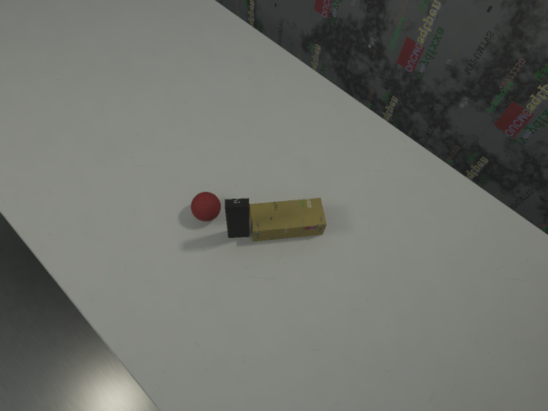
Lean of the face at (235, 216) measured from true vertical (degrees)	0
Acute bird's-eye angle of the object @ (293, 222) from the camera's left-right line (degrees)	8
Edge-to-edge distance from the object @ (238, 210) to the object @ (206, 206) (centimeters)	2
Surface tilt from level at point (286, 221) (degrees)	0
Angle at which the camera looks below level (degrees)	61
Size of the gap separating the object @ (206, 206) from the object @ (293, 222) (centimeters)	4
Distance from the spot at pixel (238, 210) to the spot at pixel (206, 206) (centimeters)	7
